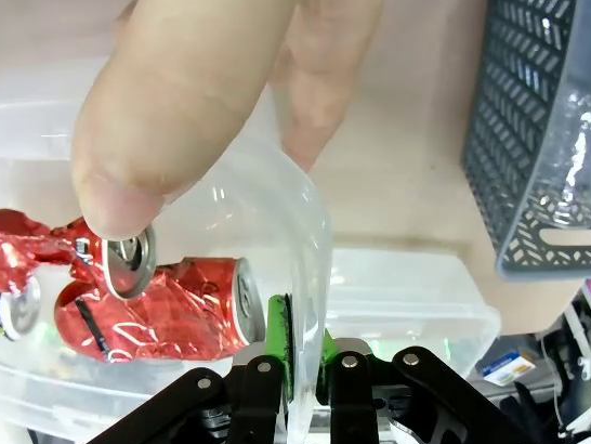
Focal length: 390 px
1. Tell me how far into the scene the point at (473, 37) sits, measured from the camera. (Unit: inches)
10.5 inches
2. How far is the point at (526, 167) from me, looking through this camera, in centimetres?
21.2 centimetres
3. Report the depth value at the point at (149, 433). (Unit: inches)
3.2 inches
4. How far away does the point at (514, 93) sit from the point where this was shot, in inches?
8.8 inches
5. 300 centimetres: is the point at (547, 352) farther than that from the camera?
no
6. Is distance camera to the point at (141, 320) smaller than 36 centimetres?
yes
